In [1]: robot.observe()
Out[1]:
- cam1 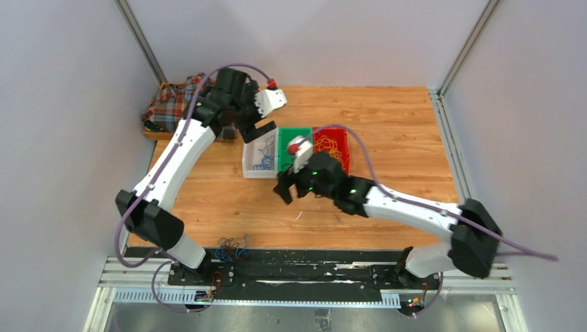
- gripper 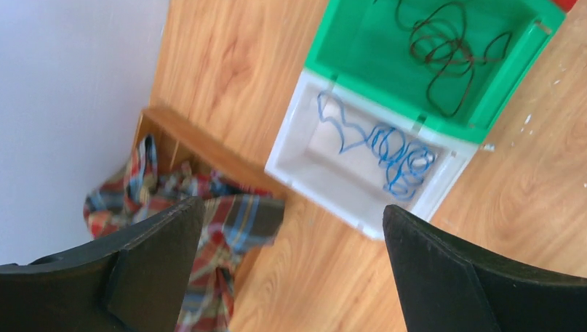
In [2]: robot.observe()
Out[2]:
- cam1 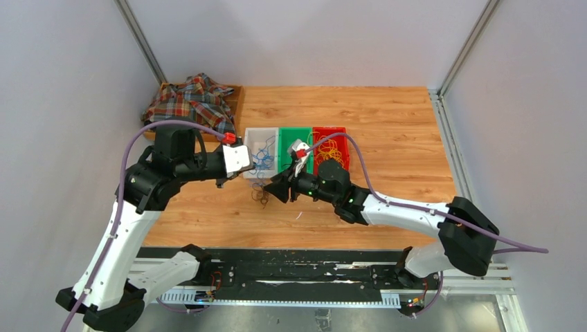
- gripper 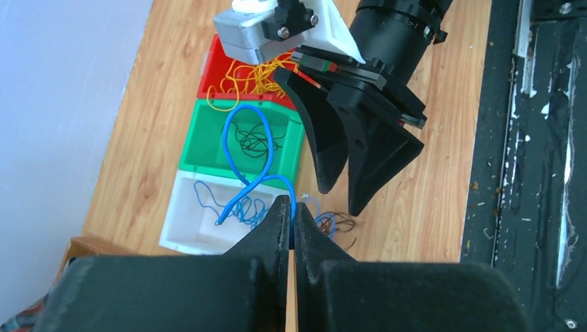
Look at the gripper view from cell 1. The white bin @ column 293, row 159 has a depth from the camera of 15 inches.
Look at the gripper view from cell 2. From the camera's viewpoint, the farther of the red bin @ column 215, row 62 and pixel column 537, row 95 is the red bin @ column 215, row 62.
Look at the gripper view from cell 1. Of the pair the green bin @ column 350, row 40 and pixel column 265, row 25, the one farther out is pixel column 265, row 25.
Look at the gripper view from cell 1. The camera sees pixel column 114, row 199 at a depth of 18 inches.
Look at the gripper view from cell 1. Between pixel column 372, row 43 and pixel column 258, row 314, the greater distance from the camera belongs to pixel column 258, row 314.
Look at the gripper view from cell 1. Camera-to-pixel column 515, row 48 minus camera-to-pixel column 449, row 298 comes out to 7 inches.
